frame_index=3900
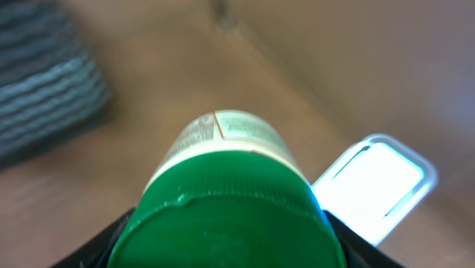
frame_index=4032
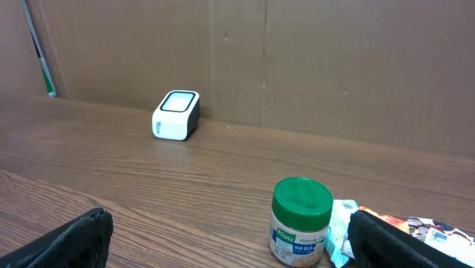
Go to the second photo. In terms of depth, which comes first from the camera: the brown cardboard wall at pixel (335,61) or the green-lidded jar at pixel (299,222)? The green-lidded jar.
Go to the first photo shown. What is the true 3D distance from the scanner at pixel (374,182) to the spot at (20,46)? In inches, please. 18.9 inches.
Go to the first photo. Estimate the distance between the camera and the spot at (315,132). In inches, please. 17.3 inches.
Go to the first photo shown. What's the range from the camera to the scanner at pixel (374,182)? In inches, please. 11.2 inches.
